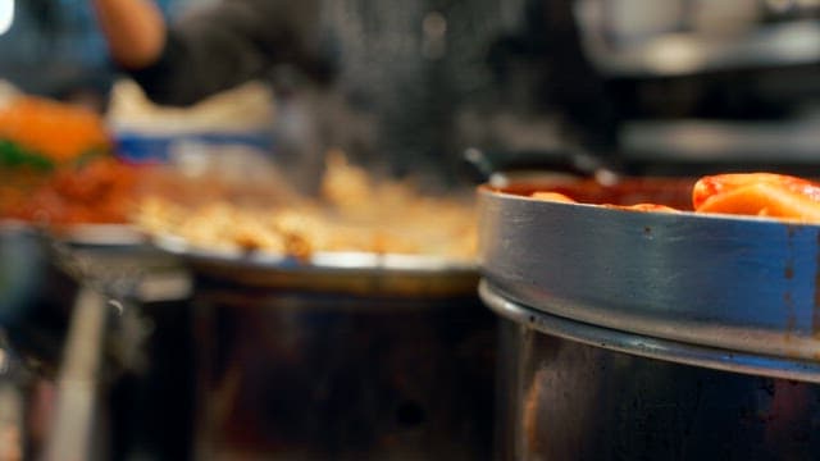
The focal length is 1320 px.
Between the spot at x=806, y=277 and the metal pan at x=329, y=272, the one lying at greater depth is the metal pan at x=329, y=272.
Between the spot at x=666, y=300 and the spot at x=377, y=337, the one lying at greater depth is the spot at x=377, y=337.
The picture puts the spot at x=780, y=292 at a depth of one hundred twelve centimetres.
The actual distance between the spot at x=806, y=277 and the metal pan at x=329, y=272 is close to seventy centimetres.
